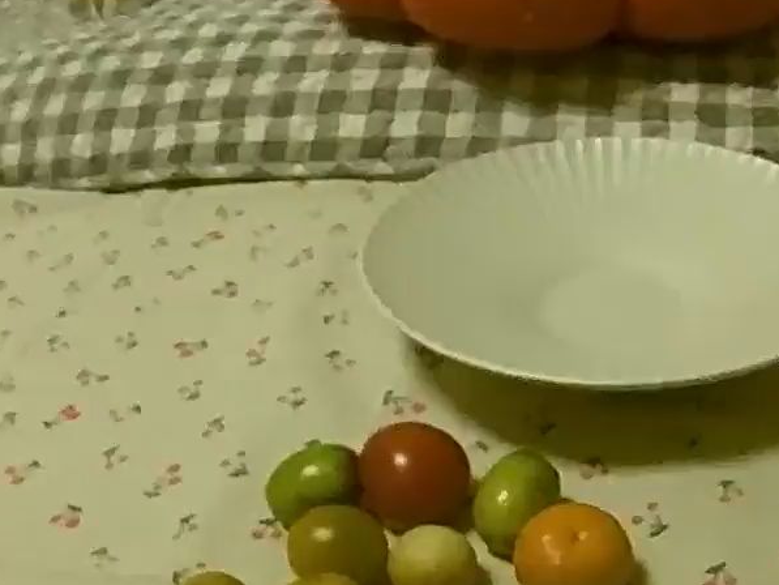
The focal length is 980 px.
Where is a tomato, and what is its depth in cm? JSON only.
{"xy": [414, 469], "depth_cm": 31.5}
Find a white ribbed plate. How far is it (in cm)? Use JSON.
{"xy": [595, 263], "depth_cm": 44.0}
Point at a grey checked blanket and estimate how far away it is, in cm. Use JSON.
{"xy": [232, 75], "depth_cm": 55.8}
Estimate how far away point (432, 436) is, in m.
0.322
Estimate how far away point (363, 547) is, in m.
0.296
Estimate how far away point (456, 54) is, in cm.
54.1
